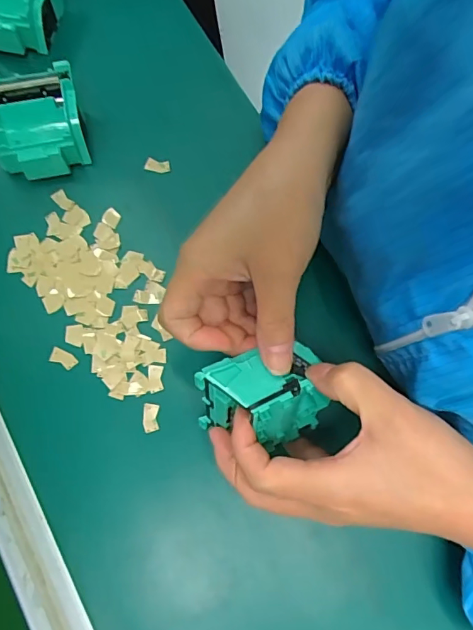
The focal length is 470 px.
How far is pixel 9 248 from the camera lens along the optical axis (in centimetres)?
37.7

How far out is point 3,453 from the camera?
336 millimetres

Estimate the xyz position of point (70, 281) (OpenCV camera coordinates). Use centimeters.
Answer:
(-13.0, -2.6, 36.9)

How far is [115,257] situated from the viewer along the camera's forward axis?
1.241ft

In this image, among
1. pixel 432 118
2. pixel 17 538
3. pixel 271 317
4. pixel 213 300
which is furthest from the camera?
pixel 17 538

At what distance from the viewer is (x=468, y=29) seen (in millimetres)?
202

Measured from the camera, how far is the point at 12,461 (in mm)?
335

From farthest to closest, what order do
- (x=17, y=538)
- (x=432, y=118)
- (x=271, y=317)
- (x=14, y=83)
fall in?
(x=14, y=83) → (x=17, y=538) → (x=271, y=317) → (x=432, y=118)

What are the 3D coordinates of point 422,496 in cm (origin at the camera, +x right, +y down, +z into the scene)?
(9.2, 9.0, 23.7)

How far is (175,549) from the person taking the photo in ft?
1.085

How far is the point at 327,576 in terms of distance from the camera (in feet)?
1.084

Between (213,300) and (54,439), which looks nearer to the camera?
(213,300)

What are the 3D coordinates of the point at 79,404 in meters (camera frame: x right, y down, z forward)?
(-0.117, 0.067, 0.348)

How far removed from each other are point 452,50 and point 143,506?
323 millimetres

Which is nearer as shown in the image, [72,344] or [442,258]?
[442,258]

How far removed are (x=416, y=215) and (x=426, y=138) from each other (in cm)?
3.5

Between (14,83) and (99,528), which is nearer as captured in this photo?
(99,528)

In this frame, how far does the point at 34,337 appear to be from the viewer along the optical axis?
0.361 m

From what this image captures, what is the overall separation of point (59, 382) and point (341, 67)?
0.927ft

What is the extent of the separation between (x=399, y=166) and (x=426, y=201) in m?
0.024

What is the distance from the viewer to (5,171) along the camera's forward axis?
0.389 m

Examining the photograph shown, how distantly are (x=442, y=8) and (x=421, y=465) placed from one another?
0.205 meters

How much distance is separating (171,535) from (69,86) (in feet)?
1.152
